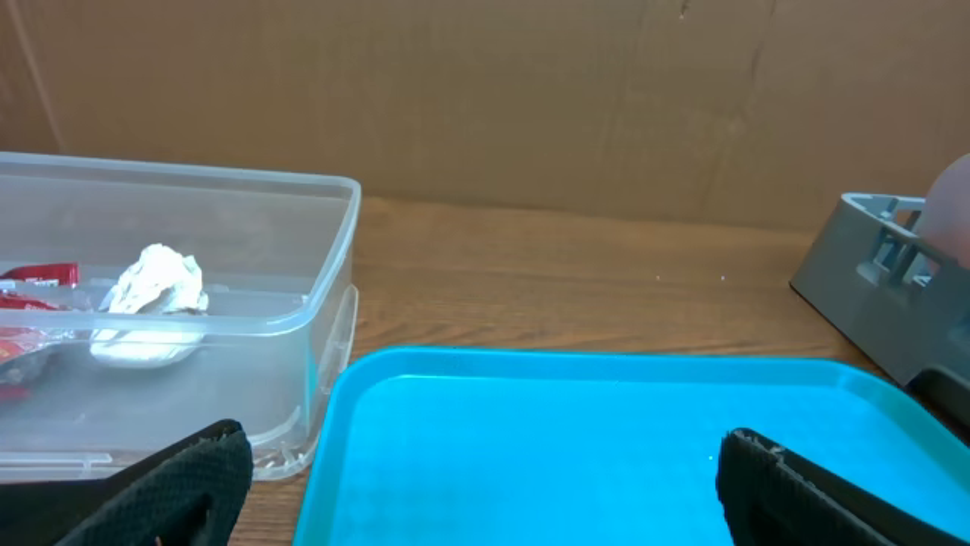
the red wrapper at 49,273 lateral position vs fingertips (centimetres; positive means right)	-32.3
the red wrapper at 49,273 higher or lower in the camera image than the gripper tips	higher
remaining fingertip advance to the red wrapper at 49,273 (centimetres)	25.1
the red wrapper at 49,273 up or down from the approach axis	down
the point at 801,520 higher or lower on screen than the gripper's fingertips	lower
